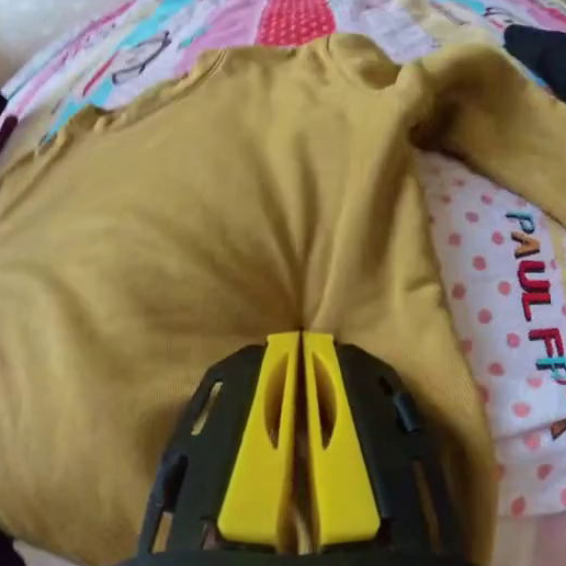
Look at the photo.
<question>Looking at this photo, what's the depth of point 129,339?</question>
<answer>About 15.0 centimeters</answer>
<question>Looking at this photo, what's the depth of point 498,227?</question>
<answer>About 16.8 centimeters</answer>
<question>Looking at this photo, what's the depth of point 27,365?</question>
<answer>About 15.9 centimeters</answer>
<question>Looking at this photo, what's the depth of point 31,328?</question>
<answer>About 17.2 centimeters</answer>
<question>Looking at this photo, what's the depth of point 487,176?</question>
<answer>About 19.0 centimeters</answer>
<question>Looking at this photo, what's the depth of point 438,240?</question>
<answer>About 16.9 centimeters</answer>
